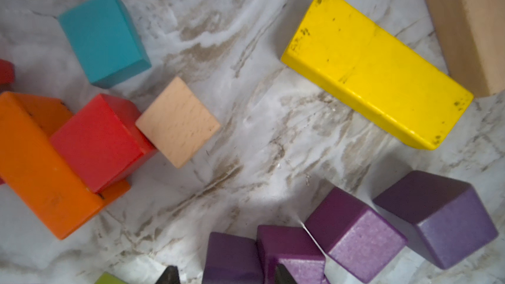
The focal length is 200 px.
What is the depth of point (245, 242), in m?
0.118
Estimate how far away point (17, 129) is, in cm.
8.4
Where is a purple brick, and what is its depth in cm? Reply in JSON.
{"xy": [233, 277], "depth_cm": 9.5}
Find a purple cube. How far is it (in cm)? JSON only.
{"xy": [353, 233], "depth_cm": 9.4}
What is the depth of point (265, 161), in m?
0.113
